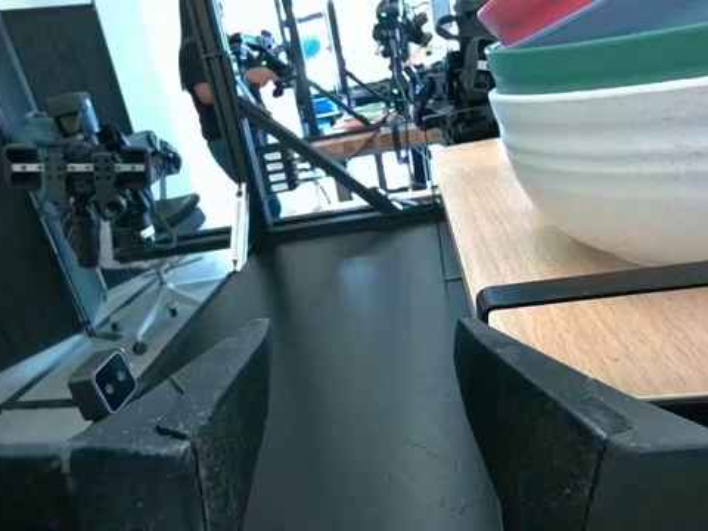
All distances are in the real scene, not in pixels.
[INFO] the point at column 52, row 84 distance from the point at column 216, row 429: 3.430 m
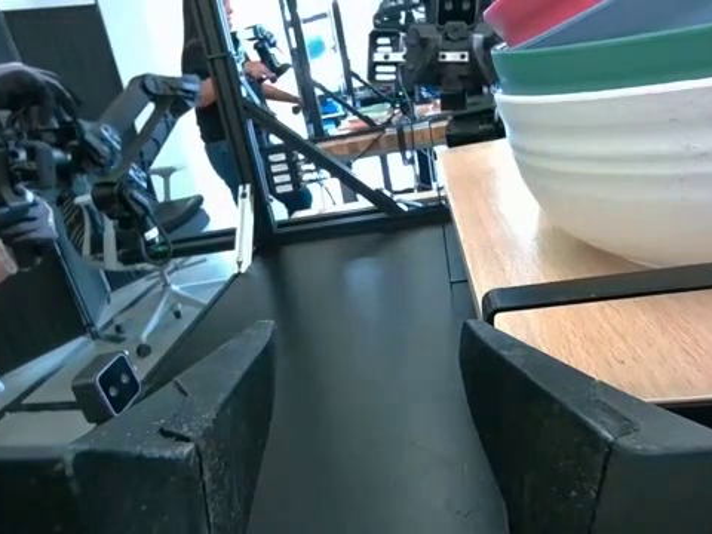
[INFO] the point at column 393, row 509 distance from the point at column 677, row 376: 0.209 m
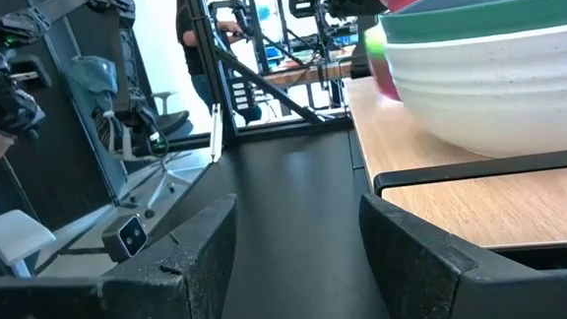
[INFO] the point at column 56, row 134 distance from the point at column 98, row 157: 0.420 m
